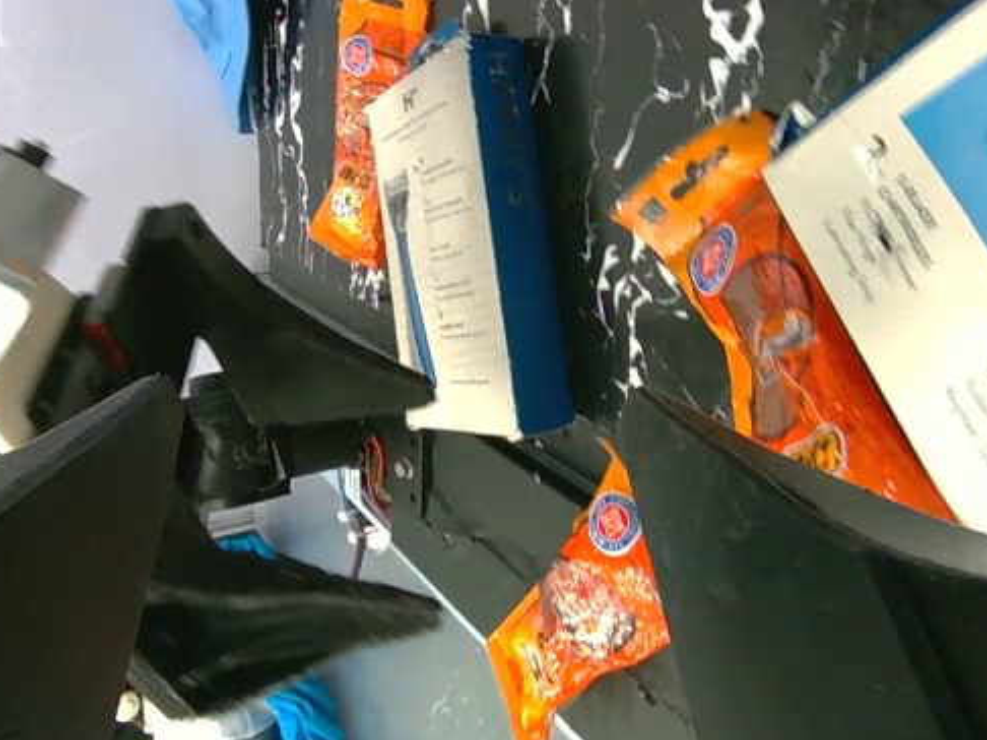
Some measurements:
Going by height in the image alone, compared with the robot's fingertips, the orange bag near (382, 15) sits higher.
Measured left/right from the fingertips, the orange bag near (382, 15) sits 0.3 in to the left.
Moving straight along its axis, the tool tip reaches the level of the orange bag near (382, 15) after 14.1 in.
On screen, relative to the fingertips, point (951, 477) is lower.
